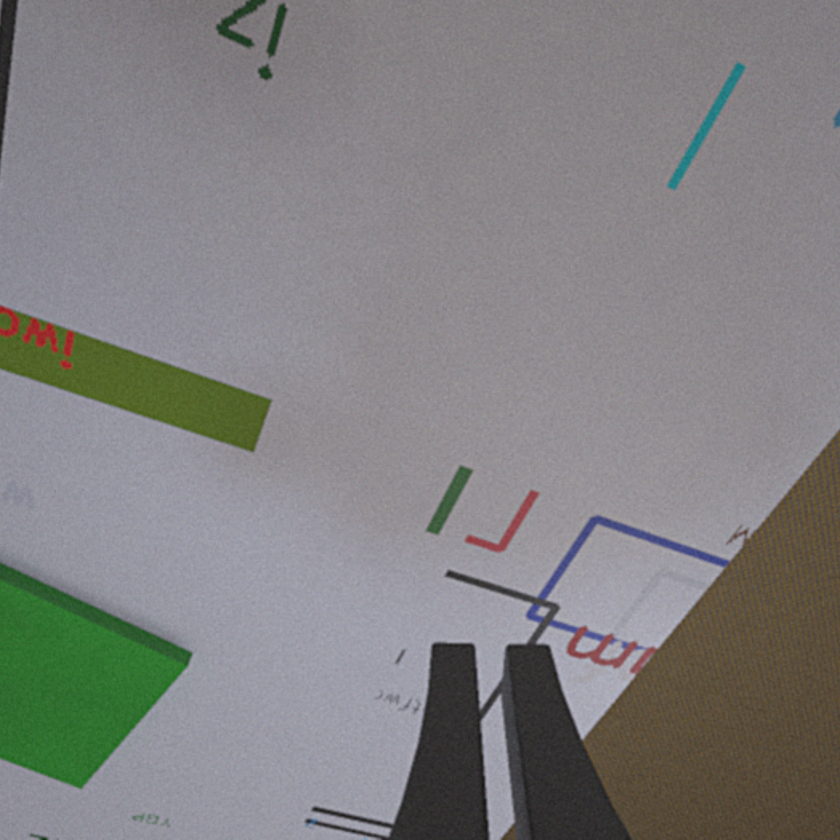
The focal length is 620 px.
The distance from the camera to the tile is 0.175 m.
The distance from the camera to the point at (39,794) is 0.207 m.
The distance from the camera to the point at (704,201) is 0.123 m.
